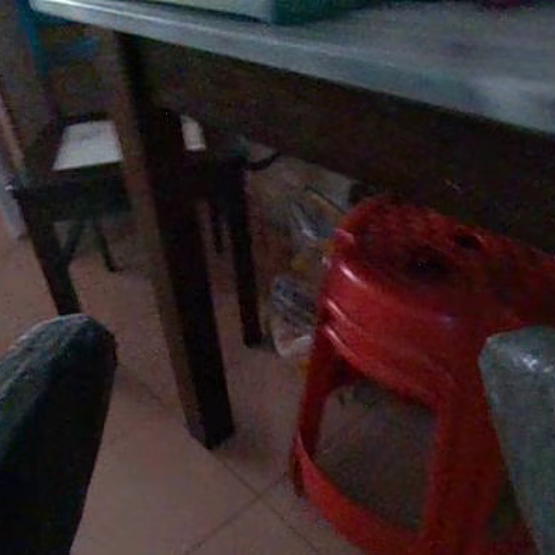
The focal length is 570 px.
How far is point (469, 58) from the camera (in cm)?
27.8
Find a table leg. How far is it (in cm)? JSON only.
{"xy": [158, 186], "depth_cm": 66.6}
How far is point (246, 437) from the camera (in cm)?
103.0
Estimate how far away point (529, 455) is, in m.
0.085
